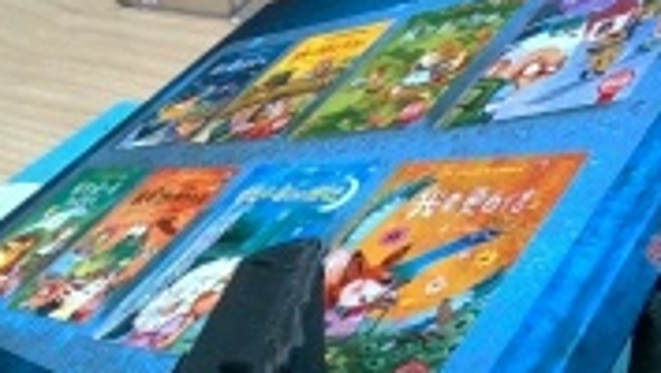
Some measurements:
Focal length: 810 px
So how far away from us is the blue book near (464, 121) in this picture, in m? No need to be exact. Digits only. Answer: 0.14
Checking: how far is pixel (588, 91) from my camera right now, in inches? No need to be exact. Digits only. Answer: 5
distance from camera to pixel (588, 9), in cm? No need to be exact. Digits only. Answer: 16
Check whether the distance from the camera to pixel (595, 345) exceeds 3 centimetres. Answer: Yes
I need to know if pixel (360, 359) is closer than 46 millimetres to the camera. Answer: No
